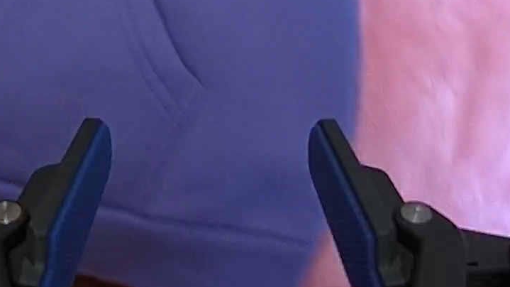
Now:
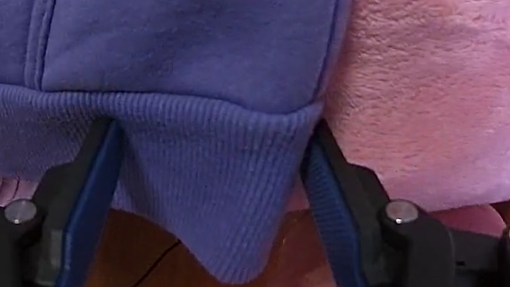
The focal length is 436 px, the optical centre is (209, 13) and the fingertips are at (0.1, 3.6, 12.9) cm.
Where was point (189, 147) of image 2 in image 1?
[249, 255]
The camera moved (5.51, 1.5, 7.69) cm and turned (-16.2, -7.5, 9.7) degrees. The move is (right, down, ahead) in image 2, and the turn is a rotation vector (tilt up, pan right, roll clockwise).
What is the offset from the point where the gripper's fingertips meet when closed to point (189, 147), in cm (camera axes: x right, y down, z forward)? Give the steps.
Same point in image 1: (249, 255)
Lens distortion: too large to triangulate
Depth ~ 10.0 cm
Right of the camera = (x - centre x) * depth / focal length = (189 - 209) * 10.0 / 436 = -0.5 cm
Down from the camera = (y - centre y) * depth / focal length = (147 - 13) * 10.0 / 436 = 3.1 cm
Offset = (right, down, depth) - fingertips = (-0.5, 3.1, 10.0) - (0.1, 3.6, 12.9) = (-0.6, -0.5, -2.9) cm
If I closed now, would that point be between the fingertips? maybe
